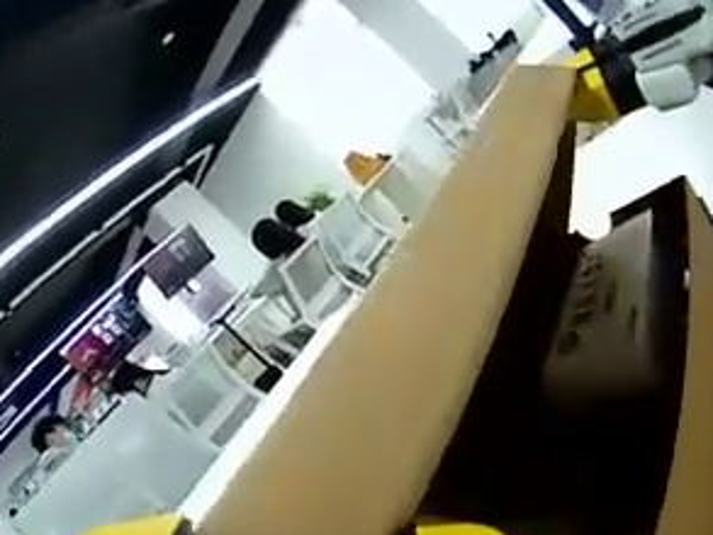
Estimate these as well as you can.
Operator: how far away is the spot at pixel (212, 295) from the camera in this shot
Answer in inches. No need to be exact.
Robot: 148in
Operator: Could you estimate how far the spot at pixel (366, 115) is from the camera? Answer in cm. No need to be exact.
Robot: 533cm
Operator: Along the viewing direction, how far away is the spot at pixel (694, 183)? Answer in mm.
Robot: 425mm
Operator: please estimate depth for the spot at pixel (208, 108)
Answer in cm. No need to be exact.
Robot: 479cm
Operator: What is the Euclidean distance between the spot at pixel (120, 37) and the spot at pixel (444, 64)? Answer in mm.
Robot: 3053mm
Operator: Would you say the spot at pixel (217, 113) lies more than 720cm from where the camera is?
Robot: No
